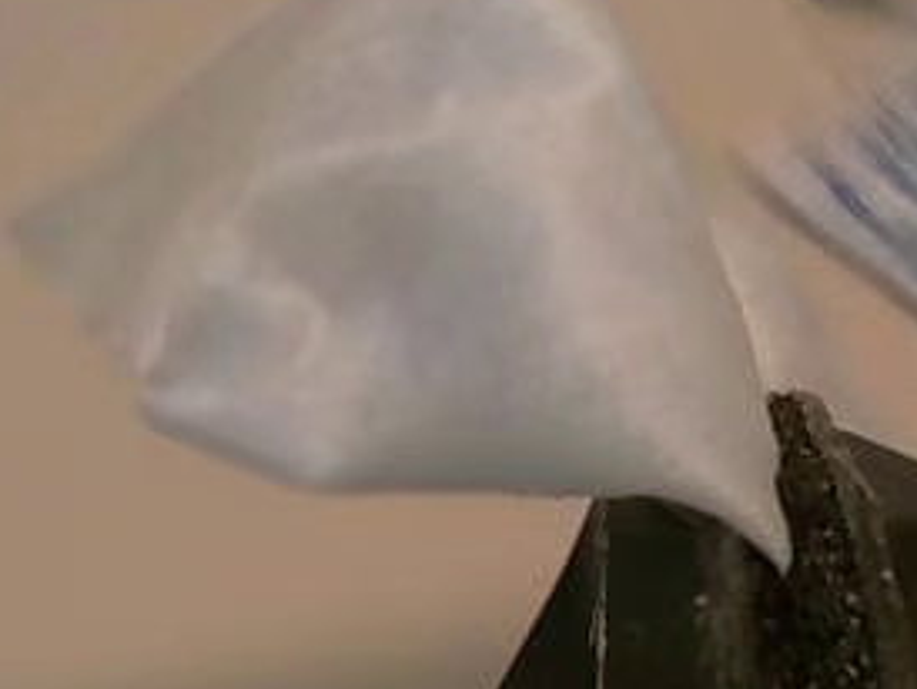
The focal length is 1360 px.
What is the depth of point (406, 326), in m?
0.080
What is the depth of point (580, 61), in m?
0.086
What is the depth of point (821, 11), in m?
0.788
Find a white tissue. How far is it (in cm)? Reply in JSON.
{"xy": [403, 245], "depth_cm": 8.1}
